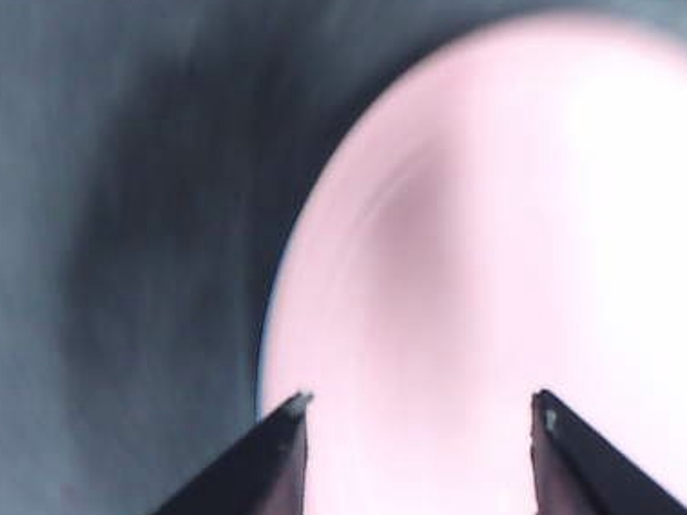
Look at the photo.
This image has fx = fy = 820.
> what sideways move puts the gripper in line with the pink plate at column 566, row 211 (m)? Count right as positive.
0.043
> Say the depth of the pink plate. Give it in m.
0.253
